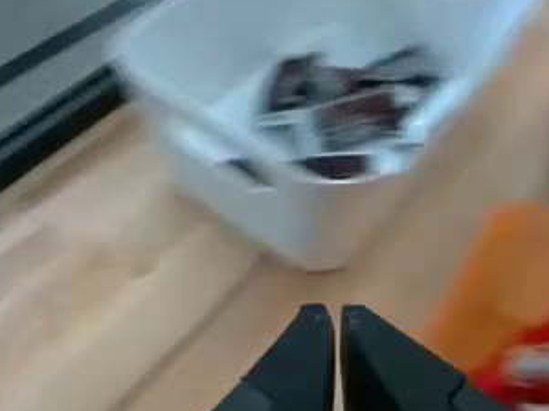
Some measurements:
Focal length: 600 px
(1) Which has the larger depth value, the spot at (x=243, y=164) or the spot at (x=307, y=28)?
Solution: From the camera's viewpoint, the farther of the spot at (x=243, y=164) and the spot at (x=307, y=28) is the spot at (x=307, y=28).
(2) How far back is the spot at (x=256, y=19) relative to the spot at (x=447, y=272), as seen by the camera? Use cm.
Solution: Measured from the camera, the spot at (x=256, y=19) sits behind the spot at (x=447, y=272) by 5.7 cm.
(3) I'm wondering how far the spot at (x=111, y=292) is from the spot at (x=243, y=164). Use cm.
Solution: Measured point to point, the spot at (x=243, y=164) and the spot at (x=111, y=292) are 9.1 cm apart.
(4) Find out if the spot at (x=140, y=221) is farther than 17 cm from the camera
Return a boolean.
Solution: true
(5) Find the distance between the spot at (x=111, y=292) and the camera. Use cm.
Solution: The estimated depth of the spot at (x=111, y=292) from the camera is 28.5 cm.
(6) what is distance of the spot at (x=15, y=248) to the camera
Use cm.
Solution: From where the picture was taken, the spot at (x=15, y=248) is about 29.9 cm away.
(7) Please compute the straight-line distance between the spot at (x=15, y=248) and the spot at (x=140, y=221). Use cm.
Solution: The spot at (x=15, y=248) and the spot at (x=140, y=221) sit about 6.3 cm from each other.
